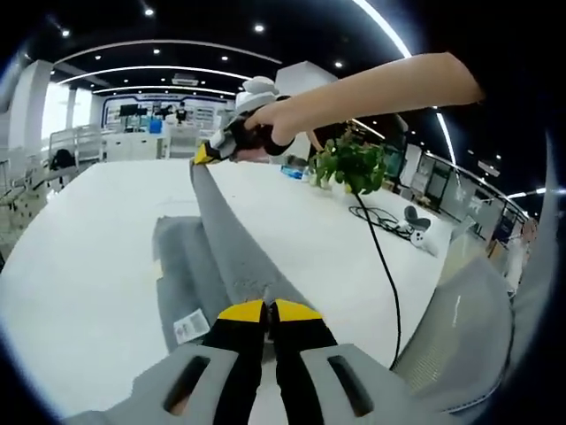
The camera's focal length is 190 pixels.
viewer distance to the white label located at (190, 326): 18.4cm.
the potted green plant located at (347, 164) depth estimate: 75.5cm.
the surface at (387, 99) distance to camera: 15.4cm.
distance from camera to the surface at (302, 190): 84.7cm.
